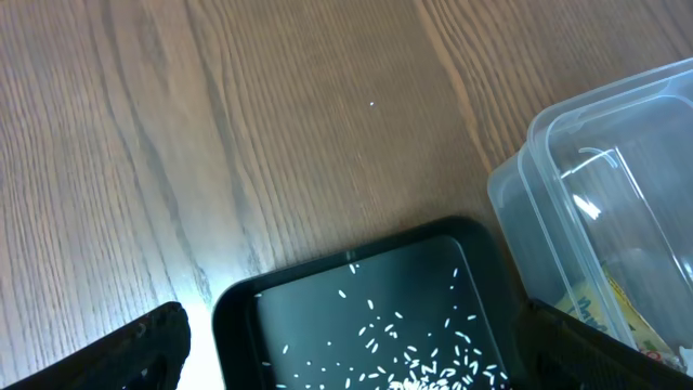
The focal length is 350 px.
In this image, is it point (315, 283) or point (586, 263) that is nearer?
point (586, 263)

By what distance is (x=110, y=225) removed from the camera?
271 millimetres

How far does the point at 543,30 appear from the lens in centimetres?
30.0

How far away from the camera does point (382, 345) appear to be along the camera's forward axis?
0.253 m

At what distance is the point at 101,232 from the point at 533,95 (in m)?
0.362

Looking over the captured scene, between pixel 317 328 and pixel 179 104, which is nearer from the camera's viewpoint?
pixel 317 328

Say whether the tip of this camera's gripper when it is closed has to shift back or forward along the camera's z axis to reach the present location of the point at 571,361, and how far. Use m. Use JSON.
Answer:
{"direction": "back", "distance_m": 0.026}

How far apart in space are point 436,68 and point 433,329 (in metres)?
0.208

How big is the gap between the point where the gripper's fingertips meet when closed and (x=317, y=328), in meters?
0.173

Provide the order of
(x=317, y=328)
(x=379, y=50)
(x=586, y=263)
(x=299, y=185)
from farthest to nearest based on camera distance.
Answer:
(x=379, y=50)
(x=299, y=185)
(x=317, y=328)
(x=586, y=263)

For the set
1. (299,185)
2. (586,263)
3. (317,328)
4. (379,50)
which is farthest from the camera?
(379,50)

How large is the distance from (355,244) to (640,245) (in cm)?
21.6

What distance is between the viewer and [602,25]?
11.84 inches

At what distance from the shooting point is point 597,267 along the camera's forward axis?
0.169 meters

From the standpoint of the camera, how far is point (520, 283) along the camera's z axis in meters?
0.260

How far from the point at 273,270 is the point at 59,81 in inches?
9.59

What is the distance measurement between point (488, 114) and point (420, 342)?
0.187 metres

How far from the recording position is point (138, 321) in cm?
7.9

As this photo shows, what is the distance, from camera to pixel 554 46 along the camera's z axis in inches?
11.70

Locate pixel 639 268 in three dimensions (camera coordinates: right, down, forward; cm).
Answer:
(21.8, 5.4, 26.1)

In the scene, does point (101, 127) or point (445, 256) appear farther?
point (101, 127)

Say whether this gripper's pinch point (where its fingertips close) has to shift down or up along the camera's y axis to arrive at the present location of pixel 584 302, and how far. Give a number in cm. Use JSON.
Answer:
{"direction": "down", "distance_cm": 2.1}

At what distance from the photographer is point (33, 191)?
27.6 cm

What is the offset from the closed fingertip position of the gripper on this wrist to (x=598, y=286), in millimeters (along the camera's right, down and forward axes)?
(121, 10, 72)

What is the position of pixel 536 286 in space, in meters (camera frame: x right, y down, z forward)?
(0.133, 0.064, 0.247)

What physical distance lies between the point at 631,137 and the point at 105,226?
41.9 centimetres

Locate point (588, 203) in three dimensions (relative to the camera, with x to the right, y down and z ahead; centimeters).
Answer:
(18.5, 0.5, 26.9)
